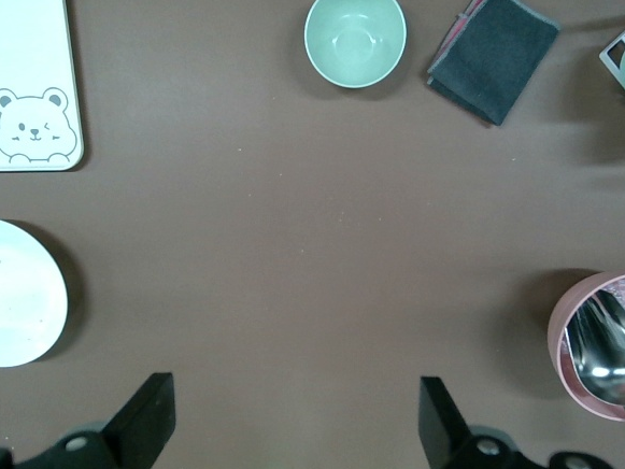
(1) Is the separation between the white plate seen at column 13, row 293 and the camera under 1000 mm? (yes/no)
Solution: yes
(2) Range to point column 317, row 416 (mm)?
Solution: 643 mm
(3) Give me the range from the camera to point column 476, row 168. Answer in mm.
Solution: 557 mm
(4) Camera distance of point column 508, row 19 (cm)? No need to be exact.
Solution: 51 cm
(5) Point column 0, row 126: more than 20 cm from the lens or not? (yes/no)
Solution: yes
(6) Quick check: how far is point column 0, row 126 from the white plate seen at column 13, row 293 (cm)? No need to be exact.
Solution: 24 cm
